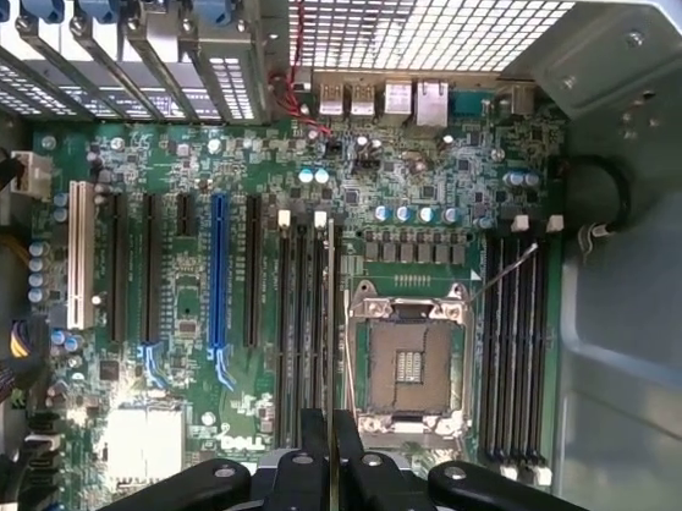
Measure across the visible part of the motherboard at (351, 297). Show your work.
True size ≈ 30.6 cm
Edge pixels: (50, 321), (558, 282)
Size in the image = √((558 − 50)² + (321 − 282)²) = 509 px
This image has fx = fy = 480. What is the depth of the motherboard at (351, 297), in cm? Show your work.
Distance = focal length × true size ÷ size in the image = 480 × 30.6 ÷ 509 = 28.9 cm
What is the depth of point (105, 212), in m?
0.288
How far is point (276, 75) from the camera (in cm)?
25.6
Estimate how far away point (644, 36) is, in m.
0.166
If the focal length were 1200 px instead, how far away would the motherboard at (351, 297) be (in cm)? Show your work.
Distance = focal length × true size ÷ size in the image = 1200 × 30.6 ÷ 509 = 72.1 cm
